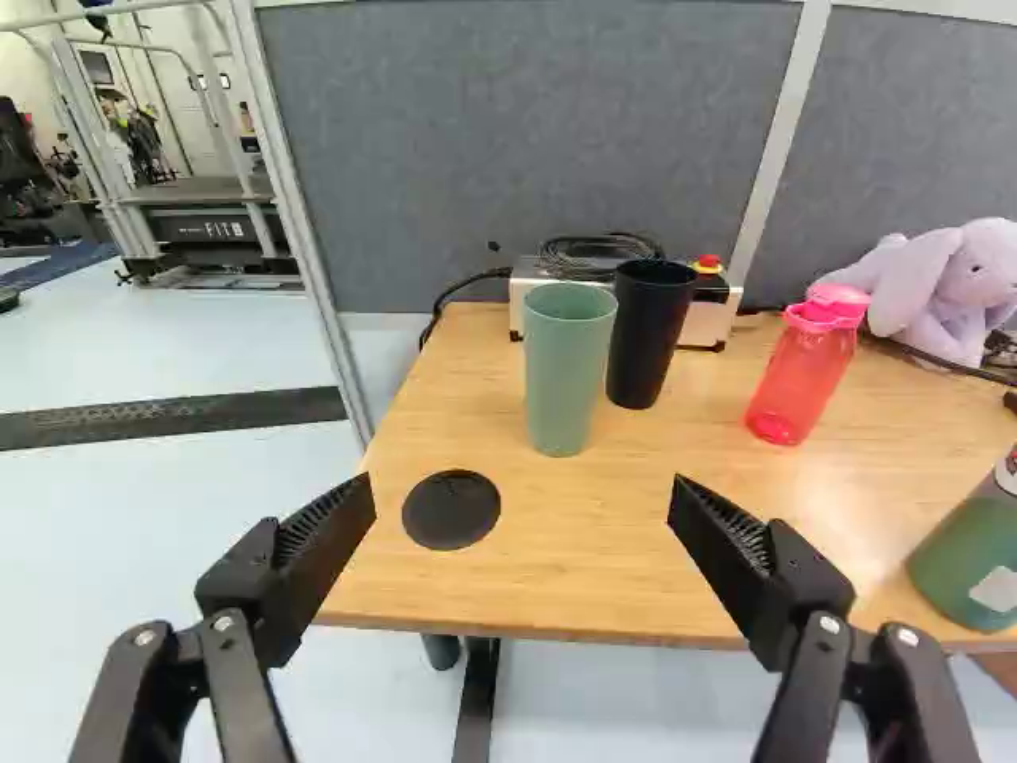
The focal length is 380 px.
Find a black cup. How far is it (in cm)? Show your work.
Location: (647, 342)
Edge pixels: (615, 403), (663, 258)
Size in the image = √((663 − 615)² + (403 − 258)²) = 153 px
Real size ≈ 18.3 cm
Depth = focal length × real size ÷ size in the image = 380 × 18.3 ÷ 153 = 45.5 cm
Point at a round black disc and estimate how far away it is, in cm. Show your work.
Location: (453, 511)
Edge pixels: (402, 510), (501, 510)
Size in the image = 501 − 402 = 99 px
Real size ≈ 9.4 cm
Depth = focal length × real size ÷ size in the image = 380 × 9.4 ÷ 99 = 36.1 cm
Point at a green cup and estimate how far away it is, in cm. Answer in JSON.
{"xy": [568, 374], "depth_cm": 34.6}
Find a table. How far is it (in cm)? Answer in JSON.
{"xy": [612, 533], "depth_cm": 34.4}
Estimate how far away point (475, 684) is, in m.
0.79
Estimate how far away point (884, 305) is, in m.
0.57
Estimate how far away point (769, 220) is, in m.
0.69
